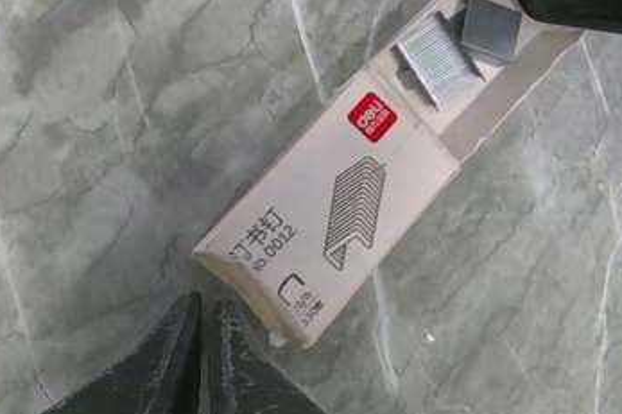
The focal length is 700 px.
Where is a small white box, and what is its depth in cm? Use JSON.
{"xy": [312, 230], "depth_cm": 14.4}
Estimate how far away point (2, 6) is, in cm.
14.2
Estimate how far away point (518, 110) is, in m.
0.18
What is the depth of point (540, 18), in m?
0.16
